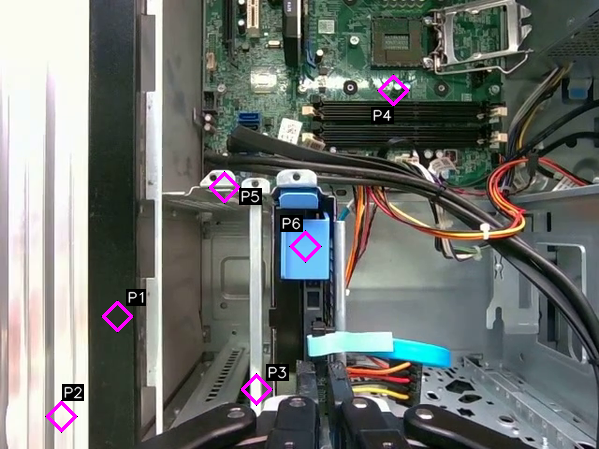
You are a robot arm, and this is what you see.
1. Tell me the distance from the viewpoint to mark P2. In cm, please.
31.7 cm
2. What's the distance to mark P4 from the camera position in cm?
30.1 cm
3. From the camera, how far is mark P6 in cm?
16.1 cm
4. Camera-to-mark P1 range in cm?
14.3 cm
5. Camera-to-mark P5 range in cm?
16.2 cm
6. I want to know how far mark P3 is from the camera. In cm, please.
16.3 cm
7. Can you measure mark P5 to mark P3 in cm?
9.0 cm
